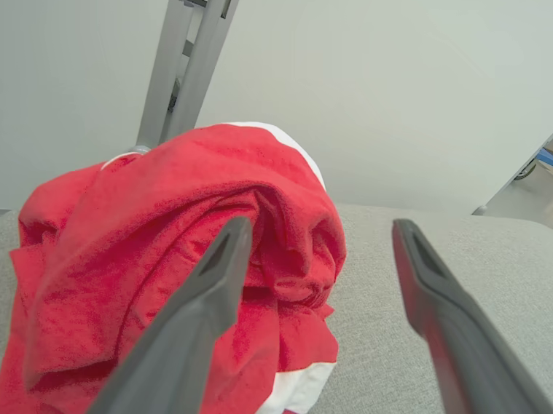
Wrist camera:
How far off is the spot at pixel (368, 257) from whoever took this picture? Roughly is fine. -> approximately 39 centimetres
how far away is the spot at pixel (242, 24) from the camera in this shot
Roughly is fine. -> approximately 52 centimetres
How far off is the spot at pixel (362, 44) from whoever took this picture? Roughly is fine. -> approximately 59 centimetres
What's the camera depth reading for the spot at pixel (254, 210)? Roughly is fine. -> approximately 15 centimetres
